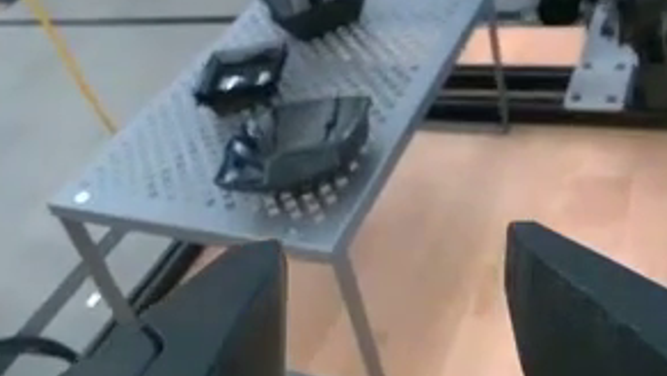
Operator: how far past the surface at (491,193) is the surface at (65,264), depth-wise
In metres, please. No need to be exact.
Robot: 1.45
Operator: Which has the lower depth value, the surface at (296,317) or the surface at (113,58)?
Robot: surface at (296,317)
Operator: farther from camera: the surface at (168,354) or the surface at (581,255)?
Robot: surface at (581,255)
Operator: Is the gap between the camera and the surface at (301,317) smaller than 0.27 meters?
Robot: no
